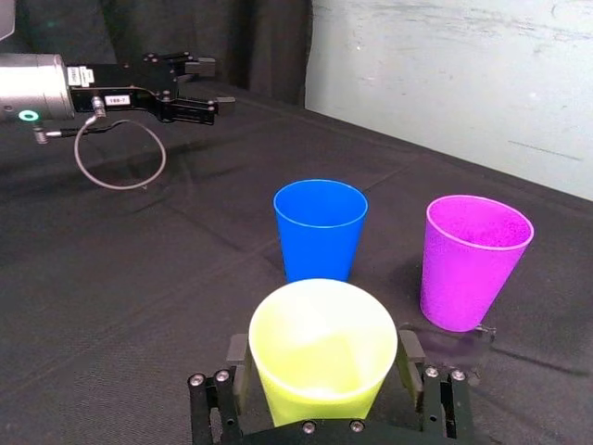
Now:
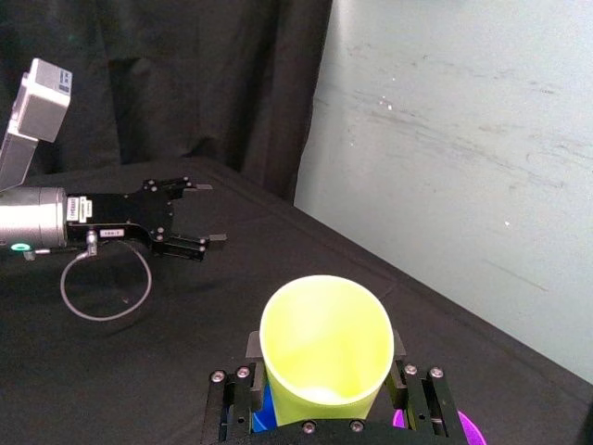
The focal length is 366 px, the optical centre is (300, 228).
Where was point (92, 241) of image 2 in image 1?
[98, 105]
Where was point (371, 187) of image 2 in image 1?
[383, 90]
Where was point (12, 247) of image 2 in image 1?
[20, 115]
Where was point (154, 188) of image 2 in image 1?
[154, 60]
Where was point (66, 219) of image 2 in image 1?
[68, 84]
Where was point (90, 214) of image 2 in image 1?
[92, 80]
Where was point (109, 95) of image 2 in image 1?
[100, 17]
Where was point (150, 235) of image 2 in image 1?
[156, 97]
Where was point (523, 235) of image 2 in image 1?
[551, 103]
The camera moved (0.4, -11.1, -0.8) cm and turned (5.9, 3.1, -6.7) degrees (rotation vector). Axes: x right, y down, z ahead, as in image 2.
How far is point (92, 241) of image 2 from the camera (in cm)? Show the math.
In image 1: (98, 105)
Lens distortion: small
With the camera's turn undone = (98, 105) rotated by (-5.9, -3.1, 6.7) degrees = (92, 119)
Disparity in y = 119 - 241 = -122 px
Pixels from centre = 119 - 228 = -109 px
Depth = (focal length * move down - pixels from centre * move ahead) / disparity = (366 * (-11.1) - (-109) * (-0.8)) / (-122) = (-4062.6 - 87.2) / (-122) = -4149.8 / (-122) = 34.0 cm
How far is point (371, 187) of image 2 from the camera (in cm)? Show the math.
In image 1: (383, 90)
Lens distortion: small
With the camera's turn undone = (383, 90) rotated by (-5.9, -3.1, 6.7) degrees = (373, 142)
Disparity in y = 142 - 187 = -45 px
Pixels from centre = 142 - 228 = -86 px
Depth = (focal length * move down - pixels from centre * move ahead) / disparity = (366 * (-11.1) - (-86) * (-0.8)) / (-45) = (-4062.6 - 68.8) / (-45) = -4131.4 / (-45) = 91.8 cm
